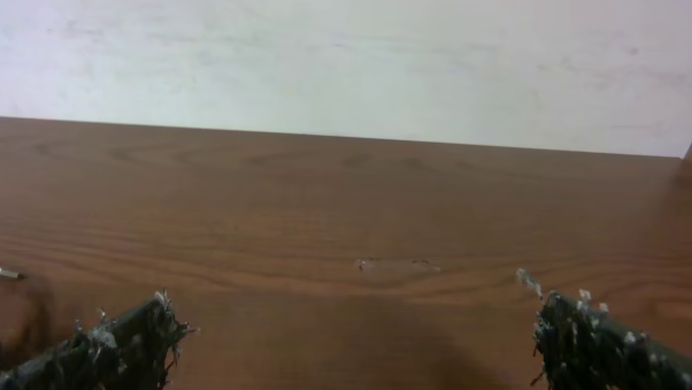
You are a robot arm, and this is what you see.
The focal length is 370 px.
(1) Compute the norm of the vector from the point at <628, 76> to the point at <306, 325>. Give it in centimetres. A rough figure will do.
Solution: 59 cm
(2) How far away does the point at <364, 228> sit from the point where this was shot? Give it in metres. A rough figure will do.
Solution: 0.41 m
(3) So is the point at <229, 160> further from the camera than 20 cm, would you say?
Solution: yes
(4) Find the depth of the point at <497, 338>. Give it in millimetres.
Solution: 293 mm
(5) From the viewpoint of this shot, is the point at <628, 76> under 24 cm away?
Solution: no
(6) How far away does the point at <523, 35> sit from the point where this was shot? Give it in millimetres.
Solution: 531 mm
